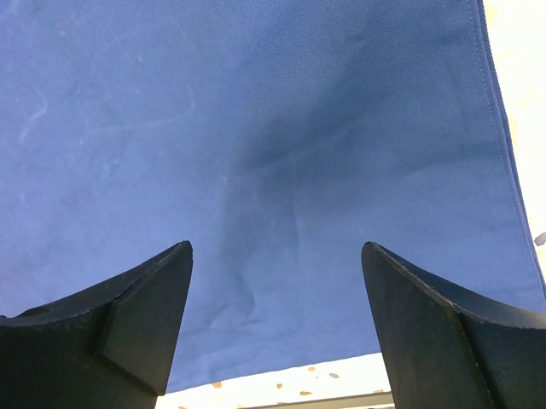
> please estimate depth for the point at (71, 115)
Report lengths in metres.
Roughly 0.189m
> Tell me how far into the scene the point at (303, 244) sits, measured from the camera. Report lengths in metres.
Roughly 0.209m
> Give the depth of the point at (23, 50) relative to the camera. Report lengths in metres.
Roughly 0.174m
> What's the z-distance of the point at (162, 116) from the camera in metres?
Roughly 0.180m
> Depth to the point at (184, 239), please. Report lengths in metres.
Roughly 0.219m
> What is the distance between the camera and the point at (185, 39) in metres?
Roughly 0.159m
